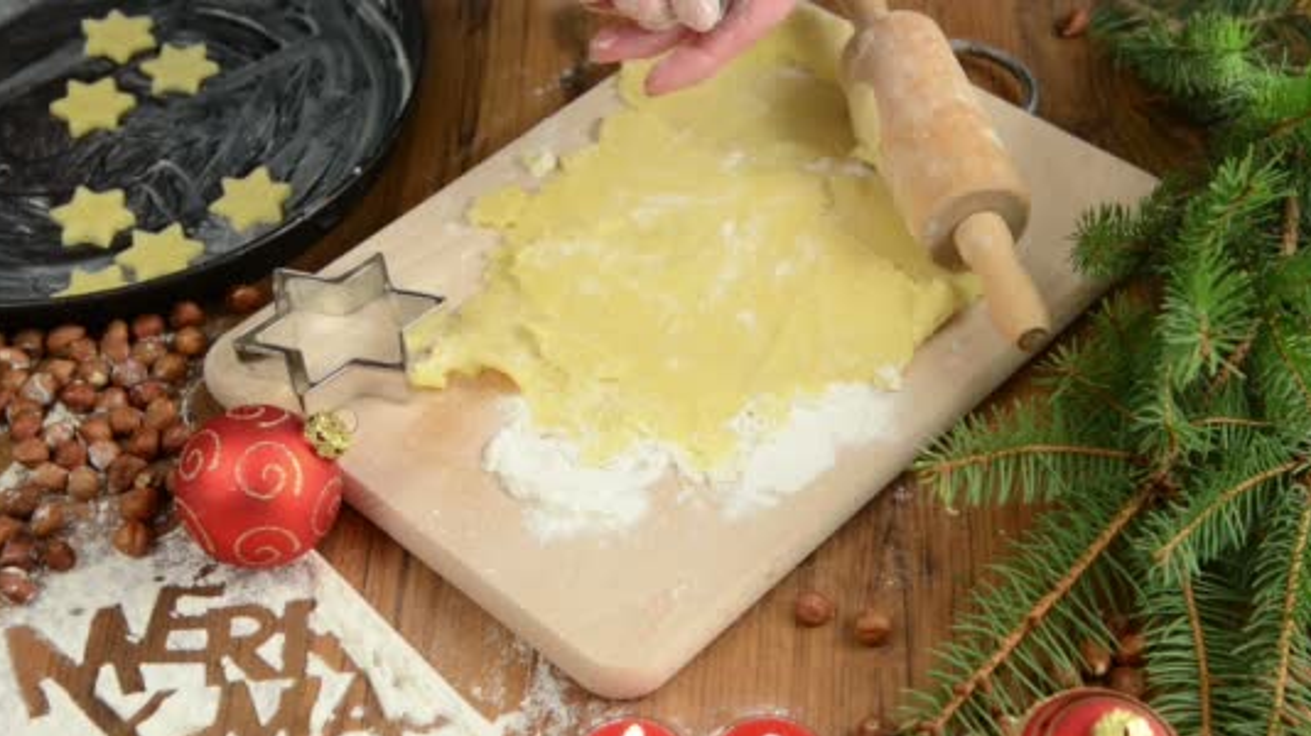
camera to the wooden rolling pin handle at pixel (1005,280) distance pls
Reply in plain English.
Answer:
The wooden rolling pin handle at pixel (1005,280) sits 77.4 cm from the camera.
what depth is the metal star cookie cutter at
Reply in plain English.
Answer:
The estimated depth of the metal star cookie cutter from the camera is 81.7 cm.
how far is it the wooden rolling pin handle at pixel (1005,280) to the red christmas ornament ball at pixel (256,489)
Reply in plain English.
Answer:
The distance separating the wooden rolling pin handle at pixel (1005,280) and the red christmas ornament ball at pixel (256,489) is roughly 26.7 cm.
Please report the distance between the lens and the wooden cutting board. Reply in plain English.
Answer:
The depth of the wooden cutting board is 76.2 cm.
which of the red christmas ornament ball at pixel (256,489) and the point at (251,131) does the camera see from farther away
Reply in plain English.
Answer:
In this photo, of the red christmas ornament ball at pixel (256,489) and the point at (251,131), the more distant one is the point at (251,131).
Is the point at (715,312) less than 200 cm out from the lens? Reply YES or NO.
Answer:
YES
